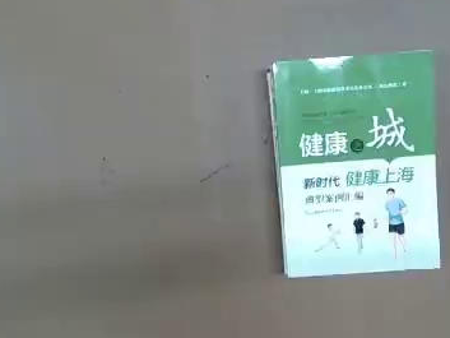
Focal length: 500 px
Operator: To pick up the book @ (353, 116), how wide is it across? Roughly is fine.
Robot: My estimate is 18 centimeters.
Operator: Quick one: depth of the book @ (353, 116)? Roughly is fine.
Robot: Roughly 54 centimeters.
